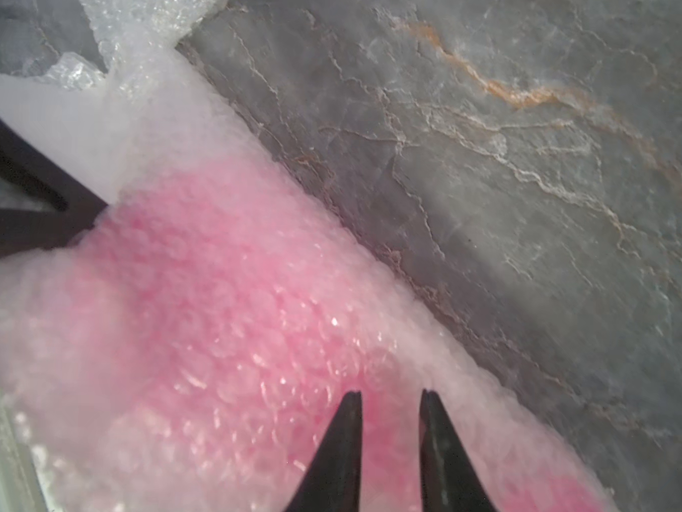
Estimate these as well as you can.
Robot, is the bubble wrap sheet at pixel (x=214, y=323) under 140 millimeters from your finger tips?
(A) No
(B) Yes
B
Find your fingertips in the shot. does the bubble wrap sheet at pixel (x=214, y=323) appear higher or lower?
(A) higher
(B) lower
A
